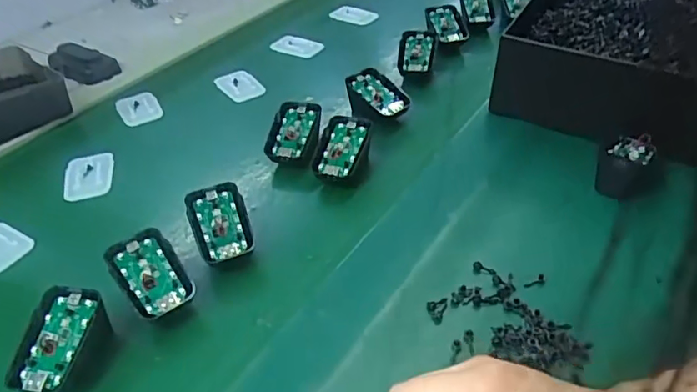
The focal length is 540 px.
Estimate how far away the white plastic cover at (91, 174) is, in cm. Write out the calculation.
Edges: (64, 176), (112, 176)
Physical size ≈ 4.8 cm
Apparent size = 112 − 64 = 48 px
Depth = focal length × physical size / apparent size = 540 × 4.8 / 48 = 54.0 cm
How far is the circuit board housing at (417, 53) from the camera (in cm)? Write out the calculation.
Edges: (417, 30), (417, 75)
Physical size ≈ 5.4 cm
Apparent size = 75 − 30 = 45 px
Depth = focal length × physical size / apparent size = 540 × 5.4 / 45 = 64.8 cm
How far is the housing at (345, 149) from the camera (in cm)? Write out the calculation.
Edges: (341, 116), (341, 182)
Physical size ≈ 6.2 cm
Apparent size = 182 − 116 = 66 px
Depth = focal length × physical size / apparent size = 540 × 6.2 / 66 = 50.7 cm
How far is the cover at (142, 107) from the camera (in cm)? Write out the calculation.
Edges: (119, 115), (159, 102)
Physical size ≈ 4.9 cm
Apparent size = √((159 − 119)² + (115 − 102)²) = 42 px
Depth = focal length × physical size / apparent size = 540 × 4.9 / 42 = 63.0 cm
